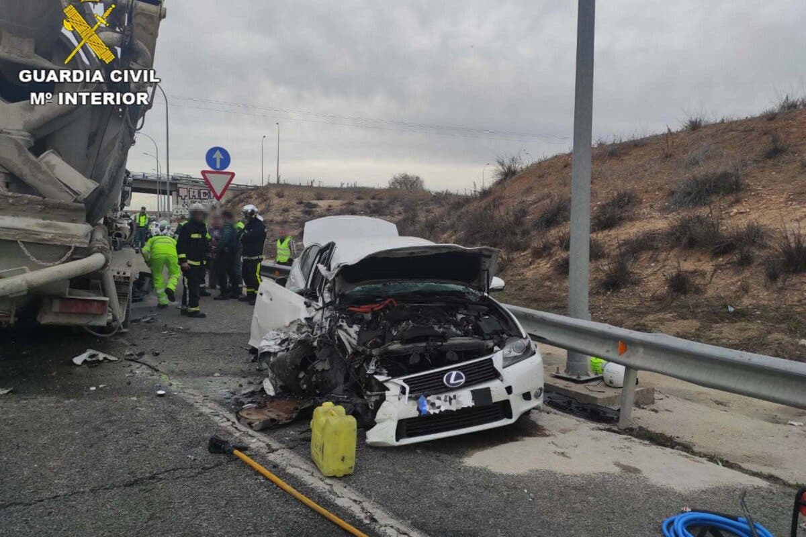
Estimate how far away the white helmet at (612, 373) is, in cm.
583.2
